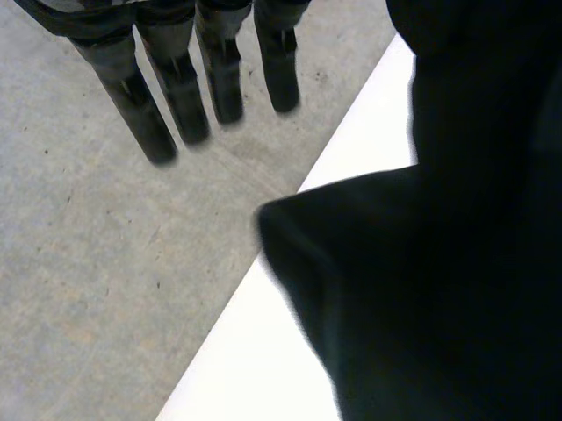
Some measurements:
I want to know how far the surface at (x=107, y=188) is from the camera.
Its depth is about 47.1 cm.
camera to the surface at (x=42, y=210) distance pls
Around 44.5 cm.
25 cm: is the surface at (x=110, y=161) farther than that from the camera? Reply YES or NO.
YES
How far away does the surface at (x=262, y=187) sit from the point where this was shot?
I'd say 54.2 cm.
Quick one: depth of the surface at (x=208, y=253)?
That's 51.1 cm.
What distance is the surface at (x=327, y=166) from the camera at?
It's 50.8 cm away.
